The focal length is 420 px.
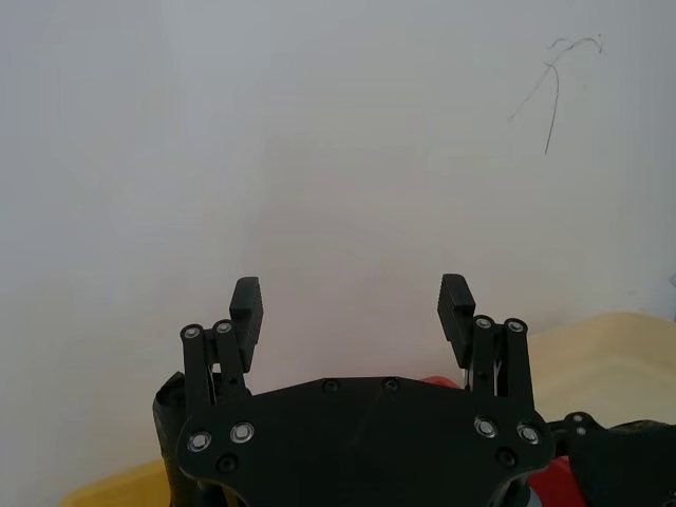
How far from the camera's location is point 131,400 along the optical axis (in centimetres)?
35.1

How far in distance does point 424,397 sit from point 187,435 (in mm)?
61

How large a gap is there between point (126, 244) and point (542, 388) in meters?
0.552

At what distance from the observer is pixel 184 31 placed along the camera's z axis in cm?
30.8

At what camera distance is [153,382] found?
35.6 cm

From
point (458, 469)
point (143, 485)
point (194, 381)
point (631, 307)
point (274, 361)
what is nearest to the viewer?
point (458, 469)

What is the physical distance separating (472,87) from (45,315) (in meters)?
0.446

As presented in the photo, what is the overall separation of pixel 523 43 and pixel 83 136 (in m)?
0.440

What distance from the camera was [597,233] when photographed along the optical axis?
613 millimetres

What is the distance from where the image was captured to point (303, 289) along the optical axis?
1.373ft

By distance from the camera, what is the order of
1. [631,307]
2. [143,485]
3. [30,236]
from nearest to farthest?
[30,236], [143,485], [631,307]

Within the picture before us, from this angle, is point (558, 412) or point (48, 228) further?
point (558, 412)

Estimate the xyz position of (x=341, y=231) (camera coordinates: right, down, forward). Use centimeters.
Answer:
(0.5, -2.4, 42.5)

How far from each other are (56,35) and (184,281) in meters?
0.197

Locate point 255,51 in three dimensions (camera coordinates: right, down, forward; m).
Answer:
(-0.066, -0.165, 0.335)

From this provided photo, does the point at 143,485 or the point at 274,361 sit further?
the point at 274,361

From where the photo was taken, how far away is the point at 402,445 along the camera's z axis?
9.8 cm

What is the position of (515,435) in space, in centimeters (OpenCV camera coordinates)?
(4.4, 4.4, 10.1)

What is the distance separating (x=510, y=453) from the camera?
0.324 ft

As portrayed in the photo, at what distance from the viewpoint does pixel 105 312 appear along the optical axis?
12.96 inches

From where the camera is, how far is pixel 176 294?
1.166 ft

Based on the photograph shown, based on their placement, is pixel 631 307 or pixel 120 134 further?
pixel 631 307

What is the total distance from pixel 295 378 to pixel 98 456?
0.183 m
